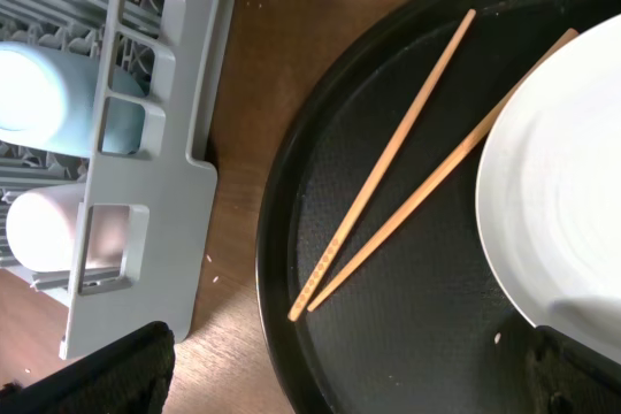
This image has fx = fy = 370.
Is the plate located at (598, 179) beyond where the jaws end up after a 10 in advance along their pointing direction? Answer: No.
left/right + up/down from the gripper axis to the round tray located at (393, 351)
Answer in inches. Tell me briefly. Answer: Shift 1.2 in to the right and 4.8 in down.
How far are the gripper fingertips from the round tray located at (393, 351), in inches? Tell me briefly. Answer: Distance from the fingertips to the round tray: 6.8 in.
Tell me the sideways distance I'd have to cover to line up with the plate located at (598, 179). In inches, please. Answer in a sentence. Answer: To be in line with the plate located at (598, 179), the fingertips should slide 5.3 in to the right.
